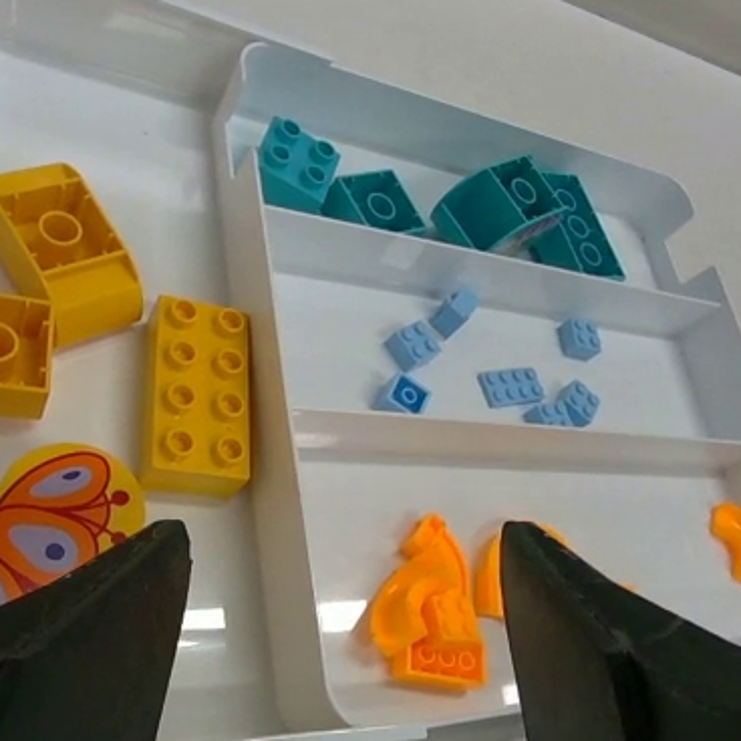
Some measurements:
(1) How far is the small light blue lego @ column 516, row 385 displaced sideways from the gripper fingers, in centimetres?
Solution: 6.5 cm right
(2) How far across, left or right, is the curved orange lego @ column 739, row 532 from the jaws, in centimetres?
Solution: 17.8 cm right
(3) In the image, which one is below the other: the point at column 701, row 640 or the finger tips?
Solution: the point at column 701, row 640
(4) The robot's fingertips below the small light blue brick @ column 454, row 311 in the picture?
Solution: yes
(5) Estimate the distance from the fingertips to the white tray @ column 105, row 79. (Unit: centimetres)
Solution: 25.3 cm
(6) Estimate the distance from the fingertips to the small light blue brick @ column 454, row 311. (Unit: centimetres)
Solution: 20.0 cm
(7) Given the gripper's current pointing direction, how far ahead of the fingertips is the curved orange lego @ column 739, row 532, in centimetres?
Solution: 12.7 cm
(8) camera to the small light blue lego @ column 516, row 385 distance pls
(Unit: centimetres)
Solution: 35.0 cm
